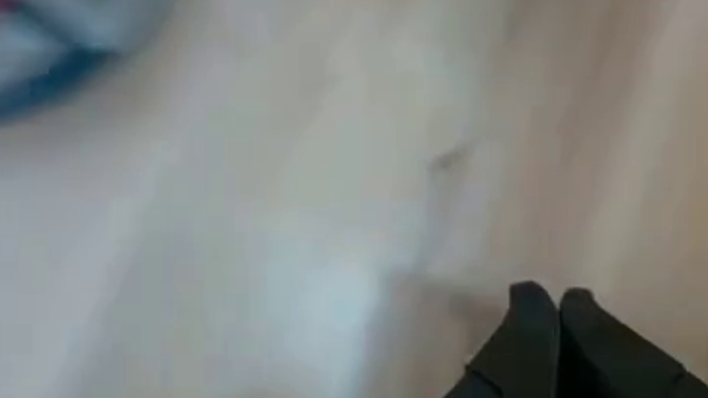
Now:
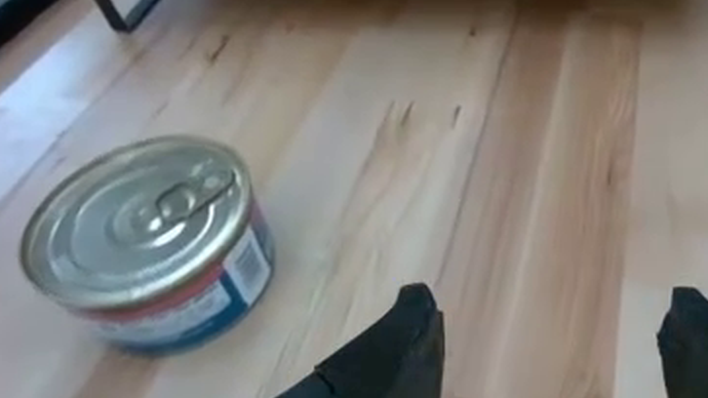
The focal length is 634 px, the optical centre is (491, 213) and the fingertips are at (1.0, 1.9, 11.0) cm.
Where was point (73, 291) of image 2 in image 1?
out of view
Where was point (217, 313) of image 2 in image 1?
[29, 73]
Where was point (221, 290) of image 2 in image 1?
[16, 33]
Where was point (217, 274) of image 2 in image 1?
out of view
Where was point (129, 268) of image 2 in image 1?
out of view
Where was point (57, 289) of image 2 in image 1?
out of view
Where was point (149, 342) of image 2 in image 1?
out of view
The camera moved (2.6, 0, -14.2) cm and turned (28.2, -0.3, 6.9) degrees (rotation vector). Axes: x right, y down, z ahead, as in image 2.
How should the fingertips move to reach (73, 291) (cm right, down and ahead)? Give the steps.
Match in image 1: out of view, so can't triangulate
Estimated depth: about 23.3 cm
Right of the camera: about -15.6 cm
Down from the camera: about 2.9 cm
Offset = (right, down, depth) - fingertips = (-15.6, 2.9, 23.3) - (1.0, 1.9, 11.0) = (-16.6, 1.0, 12.3) cm
Is that point where the fingertips would close? no
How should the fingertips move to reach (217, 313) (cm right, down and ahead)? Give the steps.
Match in image 1: (29, 73)
Lens distortion: small
Corrected for the turn = (29, 73) rotated by (-28.2, 0.3, -6.9) degrees = (23, 451)
Shift in x = 23 - 217 = -194 px
Pixels from centre = 23 - 491 = -468 px
Depth = (focal length * move right - pixels from centre * move ahead) / shift = (634 * 2.6 - (-468) * (-14.2)) / (-194) = (1648.4 - 6645.6) / (-194) = -4997.2 / (-194) = 25.8 cm
Right of the camera = (x - centre x) * depth / focal length = (217 - 491) * 25.8 / 634 = -11.2 cm
Down from the camera = (y - centre y) * depth / focal length = (313 - 213) * 25.8 / 634 = 4.1 cm
Offset = (right, down, depth) - fingertips = (-11.2, 4.1, 25.8) - (1.0, 1.9, 11.0) = (-12.2, 2.2, 14.8) cm
Is that point where the fingertips would close? no
